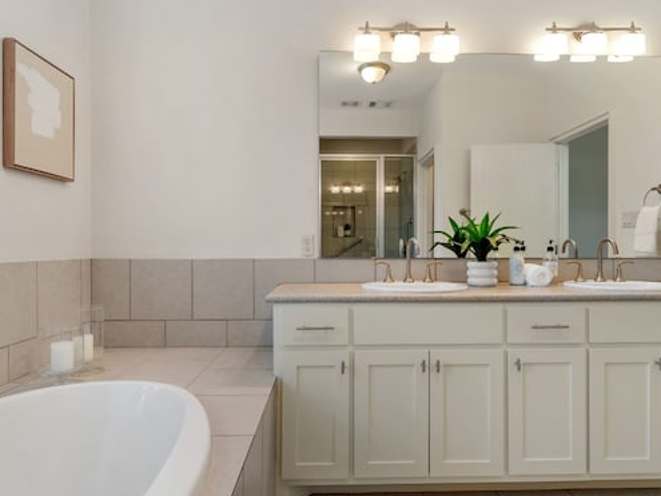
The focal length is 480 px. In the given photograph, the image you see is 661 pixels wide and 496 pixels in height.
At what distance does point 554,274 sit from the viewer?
94.3 inches

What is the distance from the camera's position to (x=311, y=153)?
8.11 feet

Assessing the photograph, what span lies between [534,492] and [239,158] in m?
2.06

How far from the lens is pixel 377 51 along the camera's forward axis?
7.95 feet

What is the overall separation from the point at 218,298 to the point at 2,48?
1361 millimetres

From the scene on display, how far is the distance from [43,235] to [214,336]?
902 millimetres

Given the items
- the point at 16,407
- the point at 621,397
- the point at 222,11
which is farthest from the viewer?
the point at 222,11

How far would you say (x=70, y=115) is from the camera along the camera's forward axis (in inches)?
86.4

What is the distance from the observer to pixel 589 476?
77.5 inches

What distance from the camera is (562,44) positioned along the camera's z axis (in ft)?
8.07

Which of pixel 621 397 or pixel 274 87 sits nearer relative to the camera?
pixel 621 397

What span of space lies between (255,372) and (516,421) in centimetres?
109

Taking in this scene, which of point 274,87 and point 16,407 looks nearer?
point 16,407

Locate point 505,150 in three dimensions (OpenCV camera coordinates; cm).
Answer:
(90, -50, 246)

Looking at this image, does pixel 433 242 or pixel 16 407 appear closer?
pixel 16 407

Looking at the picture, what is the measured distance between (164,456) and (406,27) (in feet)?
7.16

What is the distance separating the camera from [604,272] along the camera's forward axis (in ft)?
8.22

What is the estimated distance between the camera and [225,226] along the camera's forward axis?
97.1 inches

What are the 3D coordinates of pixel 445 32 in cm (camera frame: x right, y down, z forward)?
(59, -110, 244)

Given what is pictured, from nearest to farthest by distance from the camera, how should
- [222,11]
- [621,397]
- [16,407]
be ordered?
[16,407] → [621,397] → [222,11]

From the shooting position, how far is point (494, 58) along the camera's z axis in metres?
2.49

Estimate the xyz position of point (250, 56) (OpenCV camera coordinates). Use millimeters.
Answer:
(-409, -977, 2451)

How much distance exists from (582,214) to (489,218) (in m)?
0.49
